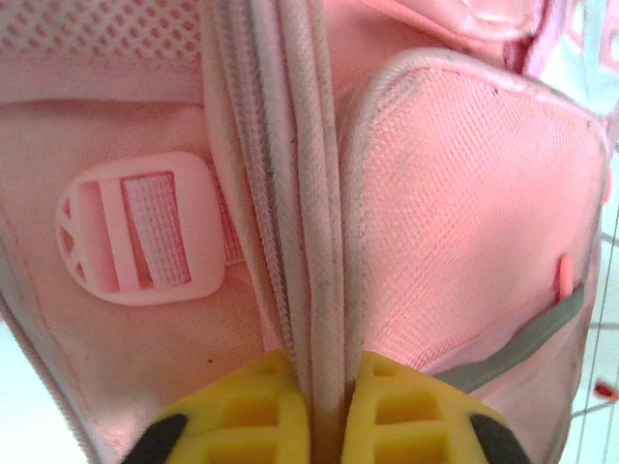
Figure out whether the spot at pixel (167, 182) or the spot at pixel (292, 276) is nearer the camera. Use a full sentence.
From the camera's viewpoint, the closer of the spot at pixel (292, 276) and the spot at pixel (167, 182) is the spot at pixel (292, 276).

